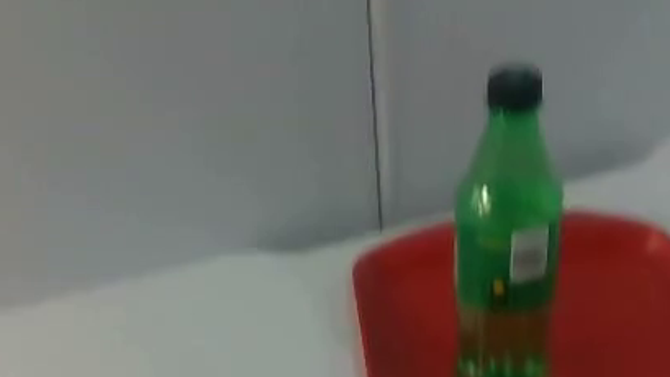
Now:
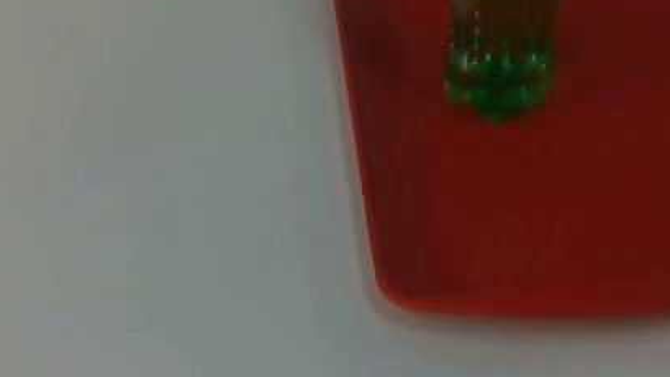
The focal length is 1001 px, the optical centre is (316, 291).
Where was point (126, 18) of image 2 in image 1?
[177, 325]
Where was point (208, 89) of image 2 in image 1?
out of view
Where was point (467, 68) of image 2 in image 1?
[474, 375]
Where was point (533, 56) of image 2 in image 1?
[531, 366]
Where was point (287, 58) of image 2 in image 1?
[316, 361]
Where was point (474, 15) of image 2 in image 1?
[478, 334]
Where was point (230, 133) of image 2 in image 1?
out of view
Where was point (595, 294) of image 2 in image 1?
out of view
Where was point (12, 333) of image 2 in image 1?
out of view
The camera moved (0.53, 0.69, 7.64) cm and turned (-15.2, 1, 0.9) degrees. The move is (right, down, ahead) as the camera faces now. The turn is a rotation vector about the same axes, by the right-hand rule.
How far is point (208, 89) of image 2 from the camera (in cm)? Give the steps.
Same point in image 1: out of view, so can't triangulate
Estimated depth ≈ 62.1 cm
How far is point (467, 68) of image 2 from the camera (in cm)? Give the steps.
Same point in image 1: (474, 375)
Lens distortion: small
Corrected for the turn = (474, 375) rotated by (15.2, -1, -0.9) degrees = (457, 105)
Shift in y = 105 - 68 = 37 px
Pixels from centre = 105 - 291 = -186 px
Depth = (focal length · move down - pixels from centre · move ahead) / shift = (1001 · 0.69 - (-186) · 7.64) / 37 = (690.69 - (-1421.04)) / 37 = 2111.73 / 37 = 57.1 cm
